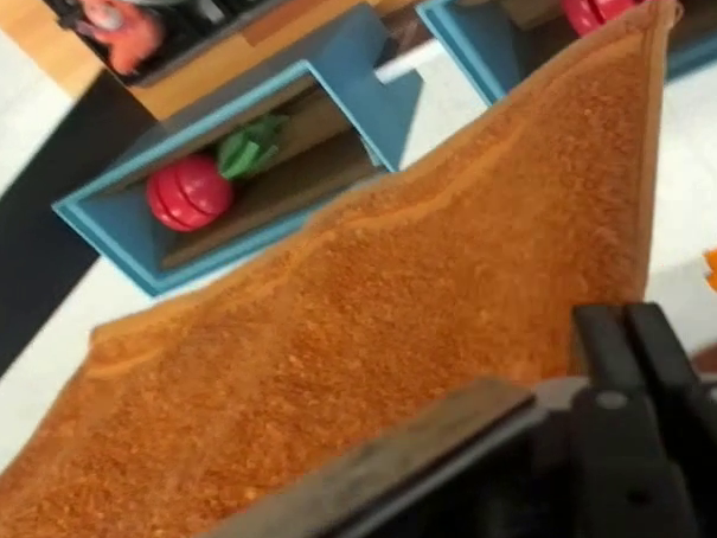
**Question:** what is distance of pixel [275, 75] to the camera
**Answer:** around 53.6cm

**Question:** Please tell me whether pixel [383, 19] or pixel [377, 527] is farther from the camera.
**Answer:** pixel [383, 19]

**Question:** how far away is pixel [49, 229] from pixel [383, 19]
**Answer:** around 28.2cm

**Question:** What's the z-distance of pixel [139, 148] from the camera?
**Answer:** around 63.6cm

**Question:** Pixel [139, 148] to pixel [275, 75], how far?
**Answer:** around 14.6cm

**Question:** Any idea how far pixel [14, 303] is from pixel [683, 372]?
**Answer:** around 58.7cm

